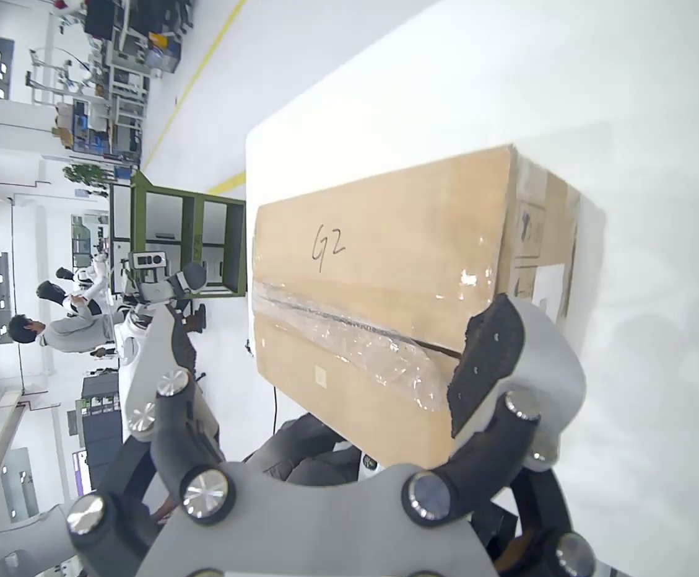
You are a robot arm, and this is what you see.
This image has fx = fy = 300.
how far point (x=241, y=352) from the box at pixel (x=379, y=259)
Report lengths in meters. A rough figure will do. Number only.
2.5
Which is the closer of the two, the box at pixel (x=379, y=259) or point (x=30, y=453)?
box at pixel (x=379, y=259)
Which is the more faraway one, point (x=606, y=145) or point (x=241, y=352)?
point (x=241, y=352)
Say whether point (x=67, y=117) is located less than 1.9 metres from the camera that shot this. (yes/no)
no
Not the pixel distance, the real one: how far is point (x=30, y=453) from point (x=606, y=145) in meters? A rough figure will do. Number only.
6.8
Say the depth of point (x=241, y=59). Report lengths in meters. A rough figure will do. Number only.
2.4
